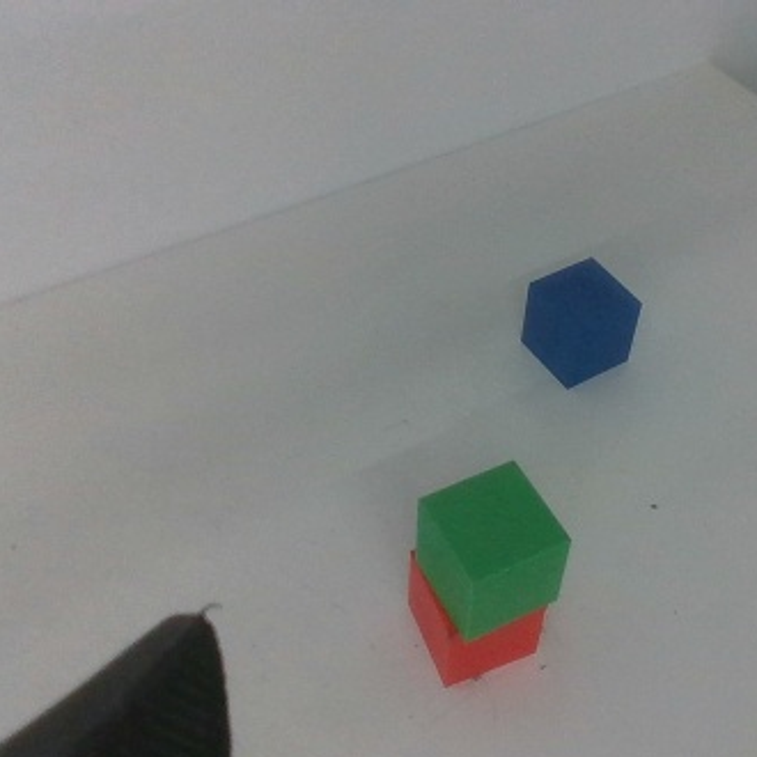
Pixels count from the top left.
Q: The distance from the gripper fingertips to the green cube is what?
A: 32.8 centimetres
